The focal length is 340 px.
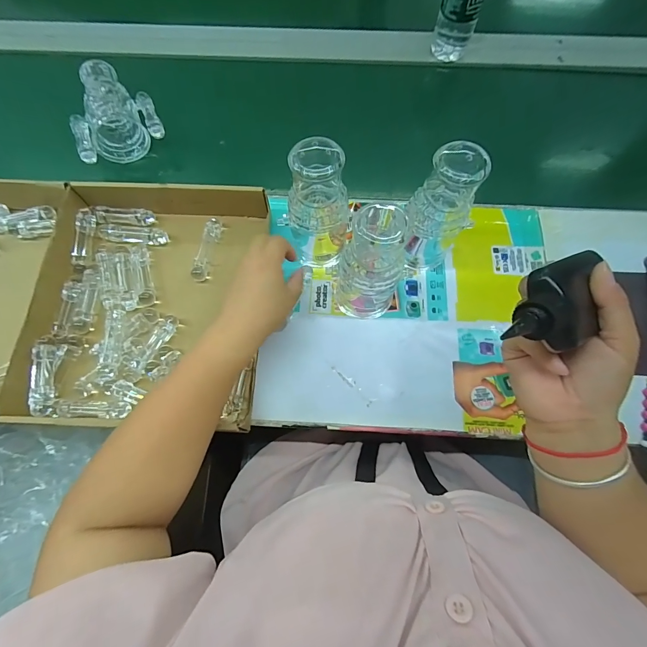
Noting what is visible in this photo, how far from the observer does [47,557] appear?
0.251 m

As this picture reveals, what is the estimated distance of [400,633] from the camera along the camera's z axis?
0.189 m

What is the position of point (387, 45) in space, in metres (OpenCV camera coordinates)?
(0.121, -0.525, 0.650)

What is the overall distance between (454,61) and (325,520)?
0.760 metres

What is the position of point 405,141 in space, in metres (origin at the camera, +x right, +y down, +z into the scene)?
(0.181, -0.400, 0.757)

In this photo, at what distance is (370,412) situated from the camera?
434 mm

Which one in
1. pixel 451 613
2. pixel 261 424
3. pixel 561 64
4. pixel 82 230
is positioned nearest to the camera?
pixel 451 613

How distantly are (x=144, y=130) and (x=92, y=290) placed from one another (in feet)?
0.885

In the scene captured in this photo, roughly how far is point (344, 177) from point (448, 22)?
35.5 centimetres

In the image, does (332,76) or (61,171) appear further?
(61,171)

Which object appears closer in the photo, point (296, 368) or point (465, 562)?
point (465, 562)

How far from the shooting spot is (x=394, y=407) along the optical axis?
0.437 meters

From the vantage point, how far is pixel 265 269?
1.161 ft

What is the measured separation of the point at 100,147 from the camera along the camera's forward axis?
1.771ft

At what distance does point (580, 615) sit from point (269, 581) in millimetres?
185

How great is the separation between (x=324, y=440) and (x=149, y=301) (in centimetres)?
32.6

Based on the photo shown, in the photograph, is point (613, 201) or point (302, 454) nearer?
point (302, 454)

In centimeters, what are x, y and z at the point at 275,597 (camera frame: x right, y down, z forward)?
(-2.9, 16.5, 20.7)

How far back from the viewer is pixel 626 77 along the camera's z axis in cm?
63.1

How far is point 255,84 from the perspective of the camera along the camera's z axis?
0.746 meters

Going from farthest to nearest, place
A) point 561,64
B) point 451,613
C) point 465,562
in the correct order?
point 561,64 > point 465,562 > point 451,613

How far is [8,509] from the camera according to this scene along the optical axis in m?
0.524

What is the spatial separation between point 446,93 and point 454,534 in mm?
745
